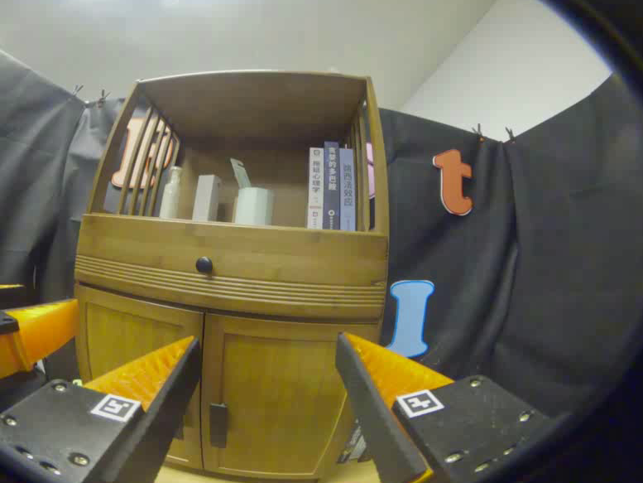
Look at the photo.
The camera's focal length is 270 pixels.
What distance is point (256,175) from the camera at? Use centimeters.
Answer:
47 cm
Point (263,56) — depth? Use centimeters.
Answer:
131 cm
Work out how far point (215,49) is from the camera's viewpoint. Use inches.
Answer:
47 in
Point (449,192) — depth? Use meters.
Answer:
0.68 m
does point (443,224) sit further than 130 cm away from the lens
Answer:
nope
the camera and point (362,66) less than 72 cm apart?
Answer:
nope
